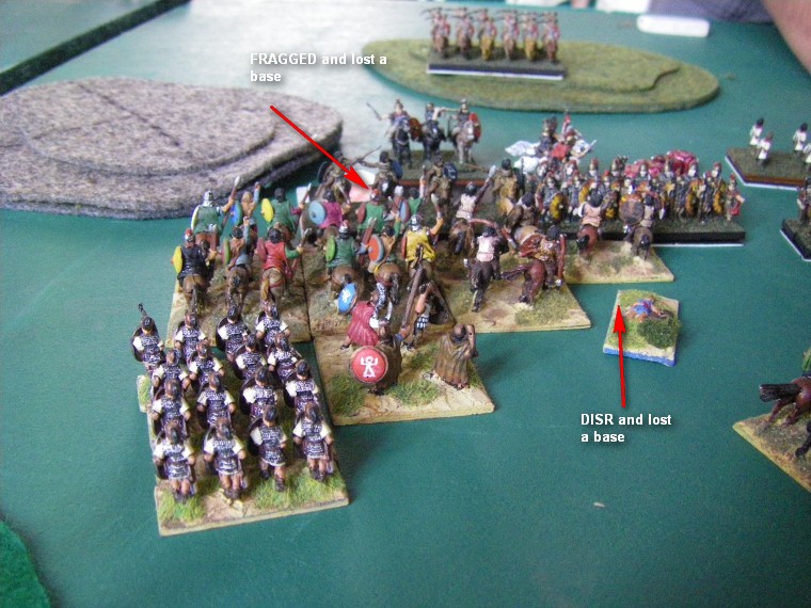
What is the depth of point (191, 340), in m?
0.223
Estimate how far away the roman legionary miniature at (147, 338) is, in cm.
22.1
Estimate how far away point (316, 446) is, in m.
0.189
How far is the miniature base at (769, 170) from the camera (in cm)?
39.3
